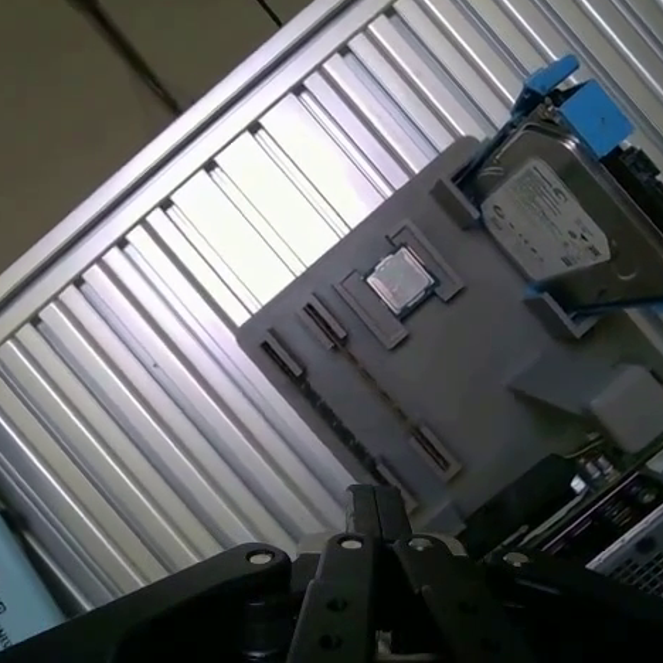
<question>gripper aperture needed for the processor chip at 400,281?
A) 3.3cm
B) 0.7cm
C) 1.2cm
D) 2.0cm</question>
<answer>A</answer>
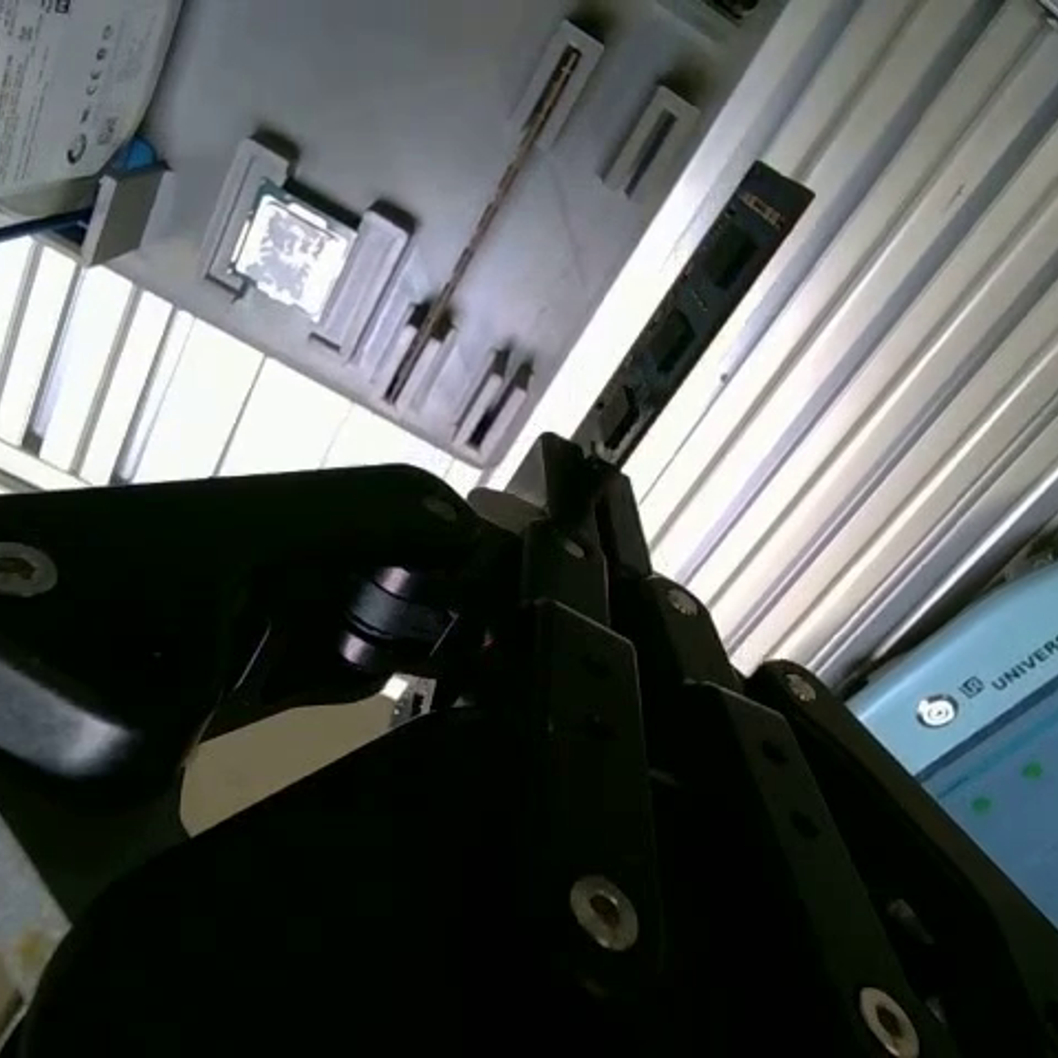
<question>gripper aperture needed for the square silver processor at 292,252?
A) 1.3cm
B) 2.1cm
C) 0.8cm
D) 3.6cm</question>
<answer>D</answer>
